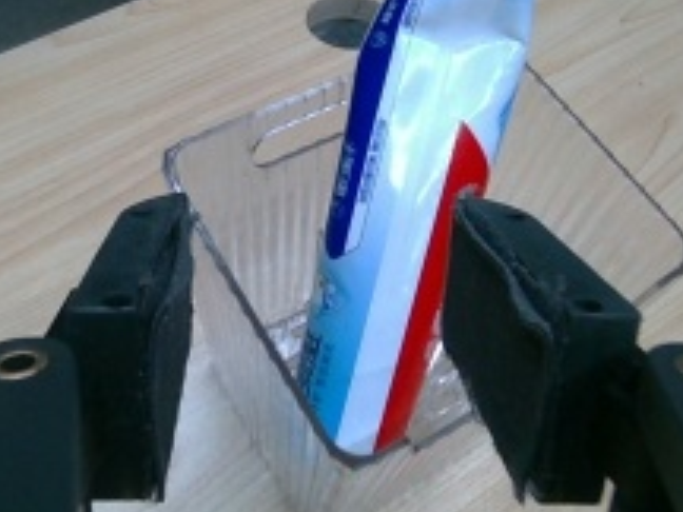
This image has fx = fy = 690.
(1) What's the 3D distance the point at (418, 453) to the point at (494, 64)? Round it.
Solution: approximately 10 centimeters
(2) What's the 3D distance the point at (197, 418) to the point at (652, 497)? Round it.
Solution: approximately 20 centimeters
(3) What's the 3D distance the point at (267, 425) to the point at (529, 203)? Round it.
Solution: approximately 11 centimeters
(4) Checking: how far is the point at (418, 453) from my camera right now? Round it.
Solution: approximately 17 centimeters
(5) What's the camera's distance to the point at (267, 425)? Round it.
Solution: approximately 20 centimeters
